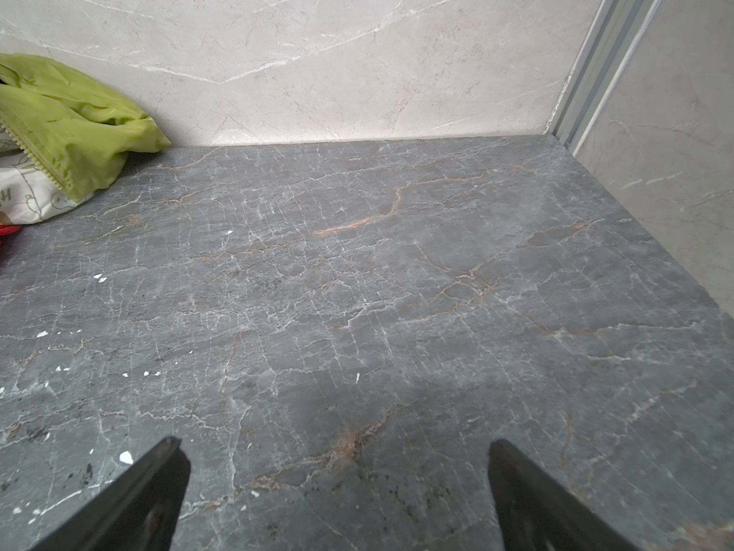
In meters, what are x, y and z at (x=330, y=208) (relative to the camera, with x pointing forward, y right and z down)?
(0.302, -0.038, -0.062)

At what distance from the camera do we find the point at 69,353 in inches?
7.49

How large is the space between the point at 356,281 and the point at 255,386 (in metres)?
0.103

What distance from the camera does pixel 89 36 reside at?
0.314m

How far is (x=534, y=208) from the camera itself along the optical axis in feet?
1.019

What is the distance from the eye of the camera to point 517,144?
38.9cm

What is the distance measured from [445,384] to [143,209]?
0.315 meters

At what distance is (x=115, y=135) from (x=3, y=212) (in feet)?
0.376

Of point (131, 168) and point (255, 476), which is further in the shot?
point (131, 168)

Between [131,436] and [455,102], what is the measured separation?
447 mm

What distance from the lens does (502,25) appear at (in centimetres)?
35.1

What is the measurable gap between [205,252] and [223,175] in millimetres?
120

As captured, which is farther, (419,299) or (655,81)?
(655,81)

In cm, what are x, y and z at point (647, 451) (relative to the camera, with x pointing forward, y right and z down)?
(17.9, 14.7, 8.7)

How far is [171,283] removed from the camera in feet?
0.767

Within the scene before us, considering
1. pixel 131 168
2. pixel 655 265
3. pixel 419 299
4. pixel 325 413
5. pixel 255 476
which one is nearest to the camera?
pixel 255 476

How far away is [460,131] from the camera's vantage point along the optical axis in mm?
426

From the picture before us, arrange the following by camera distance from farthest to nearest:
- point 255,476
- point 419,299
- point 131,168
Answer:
point 131,168 > point 419,299 > point 255,476

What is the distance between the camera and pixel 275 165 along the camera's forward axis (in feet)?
1.141

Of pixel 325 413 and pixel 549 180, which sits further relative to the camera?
pixel 549 180

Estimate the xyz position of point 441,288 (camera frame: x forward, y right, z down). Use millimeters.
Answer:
(243, 55, 9)

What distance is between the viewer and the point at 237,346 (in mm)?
201

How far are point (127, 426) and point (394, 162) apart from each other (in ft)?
1.074
